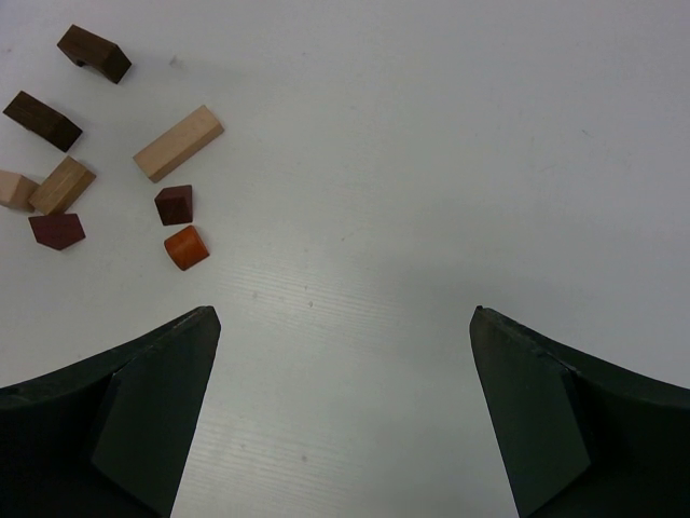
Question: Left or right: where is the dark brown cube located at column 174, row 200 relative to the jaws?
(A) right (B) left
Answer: B

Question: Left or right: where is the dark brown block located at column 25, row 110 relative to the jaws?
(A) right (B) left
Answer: B

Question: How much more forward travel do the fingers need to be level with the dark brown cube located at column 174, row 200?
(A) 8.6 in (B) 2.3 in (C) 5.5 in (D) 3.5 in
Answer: A

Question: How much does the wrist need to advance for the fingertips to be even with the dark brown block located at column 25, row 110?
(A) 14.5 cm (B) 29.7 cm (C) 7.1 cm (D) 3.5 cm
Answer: B

